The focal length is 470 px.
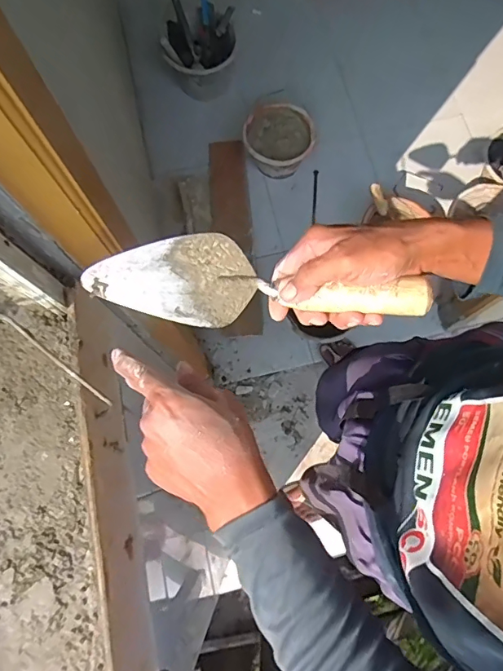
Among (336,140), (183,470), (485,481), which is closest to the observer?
(485,481)

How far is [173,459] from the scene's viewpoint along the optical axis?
0.362m

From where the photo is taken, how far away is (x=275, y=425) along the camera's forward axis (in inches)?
57.43

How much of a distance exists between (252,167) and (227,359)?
68.3 cm

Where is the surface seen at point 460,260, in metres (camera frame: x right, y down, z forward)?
(0.176, -0.063, 0.385)

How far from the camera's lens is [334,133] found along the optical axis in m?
1.654

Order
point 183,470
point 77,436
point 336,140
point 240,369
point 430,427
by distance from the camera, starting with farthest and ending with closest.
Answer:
point 336,140 > point 240,369 > point 77,436 > point 430,427 > point 183,470

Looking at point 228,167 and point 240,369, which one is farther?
point 228,167

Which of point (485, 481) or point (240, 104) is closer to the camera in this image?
point (485, 481)

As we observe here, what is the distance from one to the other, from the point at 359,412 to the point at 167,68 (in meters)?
1.548

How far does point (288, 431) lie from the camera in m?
1.456

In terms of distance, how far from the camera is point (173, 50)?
1.558 metres

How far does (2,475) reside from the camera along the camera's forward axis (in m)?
0.443

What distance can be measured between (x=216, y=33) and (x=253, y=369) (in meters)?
1.205

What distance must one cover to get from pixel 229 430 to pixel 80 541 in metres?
0.187

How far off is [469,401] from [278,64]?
1.772 m

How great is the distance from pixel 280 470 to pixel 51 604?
108.5cm

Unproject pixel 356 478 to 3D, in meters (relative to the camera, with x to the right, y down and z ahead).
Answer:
(0.119, 0.161, 0.531)

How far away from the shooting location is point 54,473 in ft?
1.456

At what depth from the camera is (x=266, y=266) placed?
5.238 ft

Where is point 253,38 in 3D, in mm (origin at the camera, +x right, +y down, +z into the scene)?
(6, -1148, 1759)

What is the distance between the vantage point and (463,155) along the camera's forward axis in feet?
5.474

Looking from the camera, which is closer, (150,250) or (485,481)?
(485,481)
